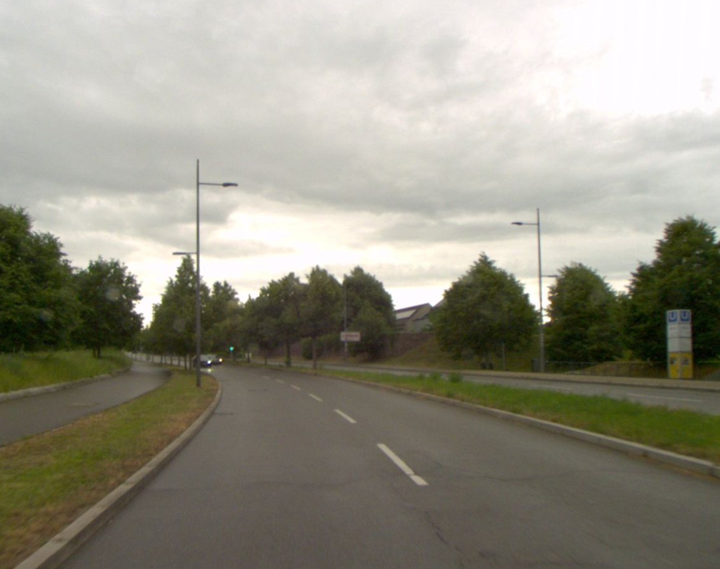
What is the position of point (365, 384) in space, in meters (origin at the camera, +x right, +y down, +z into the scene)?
(0.10, 4.67, 26.27)

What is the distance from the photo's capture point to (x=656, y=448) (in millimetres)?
8493

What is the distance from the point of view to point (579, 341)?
47.1 meters

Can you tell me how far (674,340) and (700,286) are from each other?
3523 mm

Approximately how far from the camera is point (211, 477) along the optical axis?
7445mm

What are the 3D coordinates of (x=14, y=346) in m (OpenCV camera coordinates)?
(-14.76, 2.58, 22.53)

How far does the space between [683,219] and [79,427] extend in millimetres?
35473

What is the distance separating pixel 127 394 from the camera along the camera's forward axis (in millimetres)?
19921

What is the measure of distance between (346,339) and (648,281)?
47164 millimetres

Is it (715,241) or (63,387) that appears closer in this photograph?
(63,387)

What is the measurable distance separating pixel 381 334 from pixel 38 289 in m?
47.0

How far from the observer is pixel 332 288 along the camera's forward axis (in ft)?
139

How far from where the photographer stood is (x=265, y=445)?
10118 mm

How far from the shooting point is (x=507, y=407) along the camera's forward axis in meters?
13.8

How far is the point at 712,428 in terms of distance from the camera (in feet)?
34.0

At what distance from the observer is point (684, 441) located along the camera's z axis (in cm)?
879

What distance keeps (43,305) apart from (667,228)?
34.5 metres

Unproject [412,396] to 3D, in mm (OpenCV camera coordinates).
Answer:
(1627, 3866, 19520)

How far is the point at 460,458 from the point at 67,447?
251 inches

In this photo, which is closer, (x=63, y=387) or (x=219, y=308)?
(x=63, y=387)

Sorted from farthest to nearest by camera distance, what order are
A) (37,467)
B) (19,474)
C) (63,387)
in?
(63,387) > (37,467) > (19,474)

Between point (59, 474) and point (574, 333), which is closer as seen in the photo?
point (59, 474)

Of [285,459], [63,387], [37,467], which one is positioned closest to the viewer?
[37,467]
